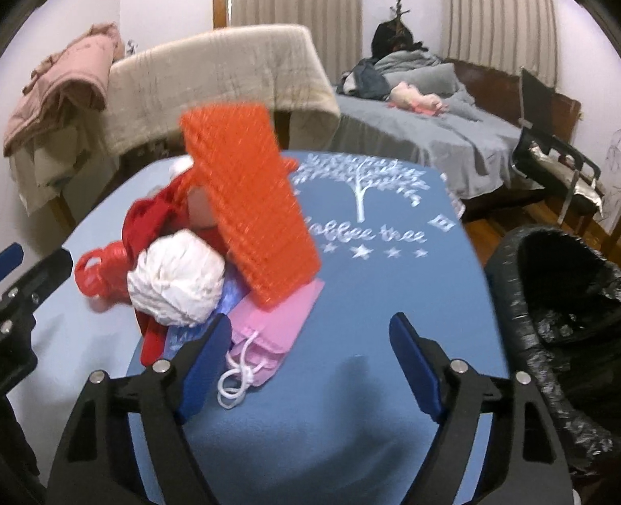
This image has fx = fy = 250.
Input: Checking: how far is point (388,277) from my camera right now, in cm? Tell me briefly.
Output: It's roughly 19.9 cm from the lens.
Input: Is point (253,68) farther from the camera than point (386,407)? (yes/no)
Output: Yes.
Input: Report the depth value at point (266,95). Report lengths in cm. Tell me briefly.
Output: 57.6 cm from the camera.
Input: Point (294,403) is how far from the camera, in cm? Tell me briefly.
Output: Depth: 12.7 cm.
Input: Report the depth value at point (454,313). Report lengths in cm. Tell me briefly.
Output: About 16.8 cm from the camera.
